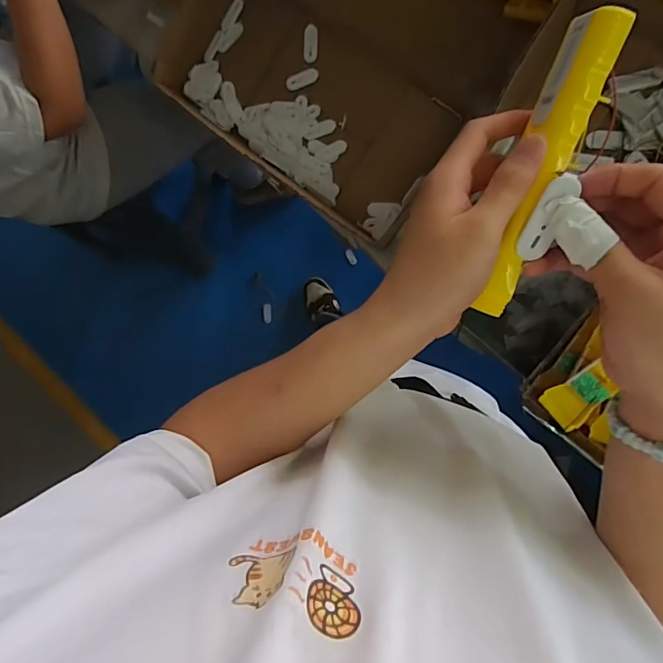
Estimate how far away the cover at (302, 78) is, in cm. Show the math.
Edges: (286, 87), (318, 72)
Physical span: about 5.2 cm
Apparent span = sqrt((318 - 286)^2 + (87 - 72)^2) = 35 px
Focal length: about 470 px
Depth = focal length * physical span / apparent span = 470 * 5.2 / 35 = 69.8 cm
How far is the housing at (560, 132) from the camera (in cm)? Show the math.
Edges: (609, 5), (477, 311)
Physical span: about 18.6 cm
Apparent span = sqrt((609 - 477)^2 + (311 - 5)^2) = 333 px
Depth = focal length * physical span / apparent span = 470 * 18.6 / 333 = 26.3 cm
